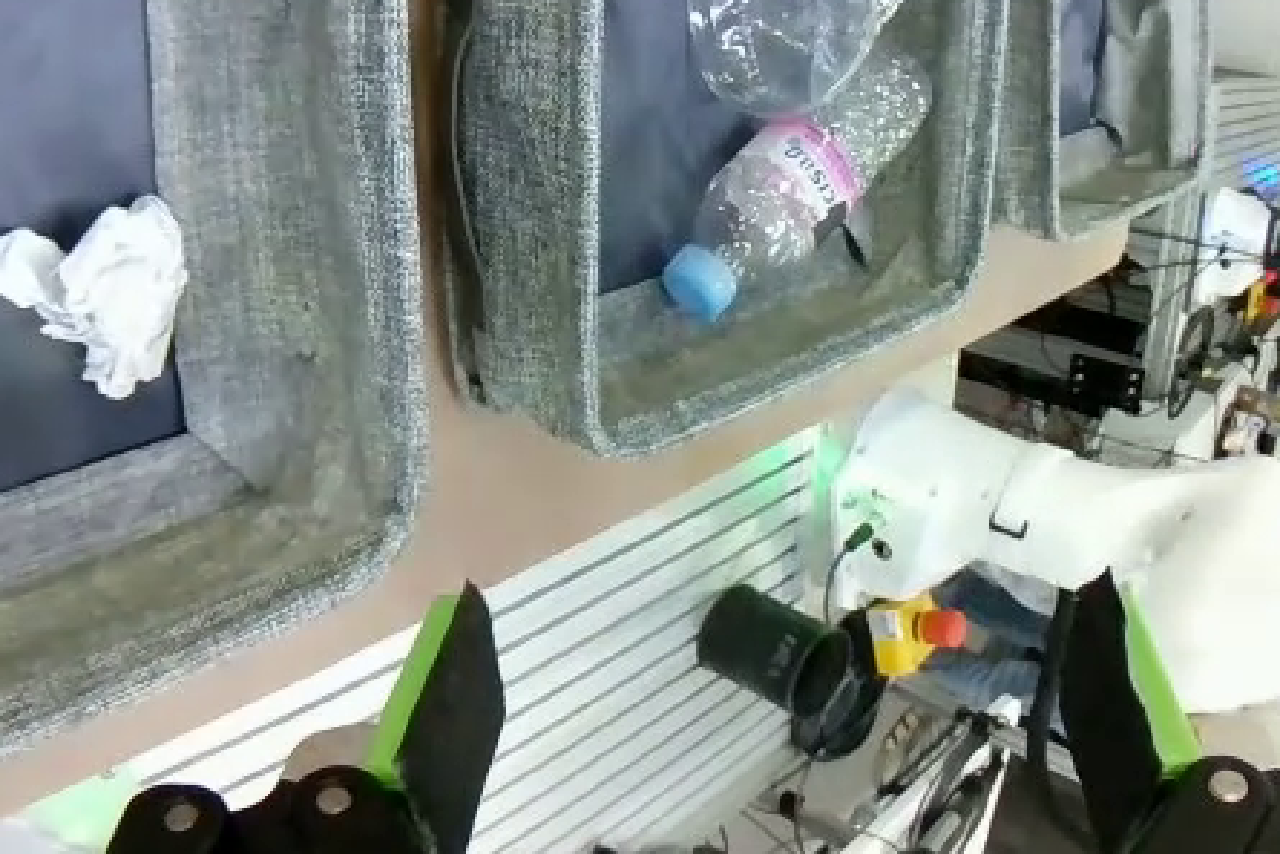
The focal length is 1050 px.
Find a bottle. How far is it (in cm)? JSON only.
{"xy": [792, 182], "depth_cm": 45.1}
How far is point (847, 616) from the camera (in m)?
1.011
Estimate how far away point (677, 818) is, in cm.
89.1
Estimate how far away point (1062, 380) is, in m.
1.992
